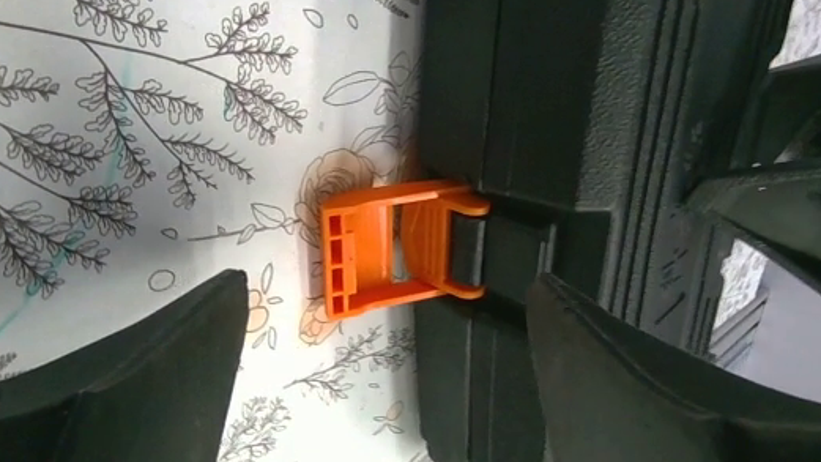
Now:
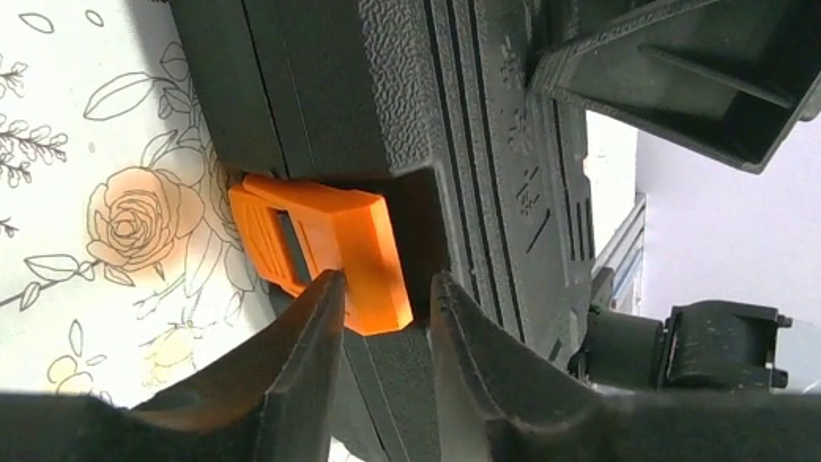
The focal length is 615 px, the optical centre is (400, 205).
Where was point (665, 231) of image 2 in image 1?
[779, 333]
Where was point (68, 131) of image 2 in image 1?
[309, 109]
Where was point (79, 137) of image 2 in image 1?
[315, 116]
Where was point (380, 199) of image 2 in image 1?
[552, 227]
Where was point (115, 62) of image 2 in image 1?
[357, 60]
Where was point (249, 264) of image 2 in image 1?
[405, 254]
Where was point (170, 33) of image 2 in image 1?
[402, 45]
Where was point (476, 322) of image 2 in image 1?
on the gripper
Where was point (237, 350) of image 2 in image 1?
on the gripper
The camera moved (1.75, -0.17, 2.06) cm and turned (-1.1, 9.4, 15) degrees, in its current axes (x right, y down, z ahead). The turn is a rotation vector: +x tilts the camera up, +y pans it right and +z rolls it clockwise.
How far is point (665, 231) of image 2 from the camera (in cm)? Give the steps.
Same point in image 1: (779, 333)
Lens distortion: small
With the camera's turn undone = (779, 333) rotated by (1.1, -9.4, -15) degrees = (668, 230)
Shift in x = 668 - 665 = 3 px, too small to triangulate
Estimated depth: about 78.6 cm
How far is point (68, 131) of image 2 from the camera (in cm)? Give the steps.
Same point in image 1: (309, 109)
Lens distortion: small
With the camera's turn undone = (309, 109) rotated by (1.1, -9.4, -15) degrees = (178, 134)
Shift in x = 178 - 68 = 110 px
Pixels from centre = 178 - 400 = -222 px
Depth = (focal length * move right - pixels from centre * move ahead) / shift = (615 * 1.75 - (-222) * 2.06) / 110 = (1076.25 - (-457.32)) / 110 = 1533.57 / 110 = 13.9 cm
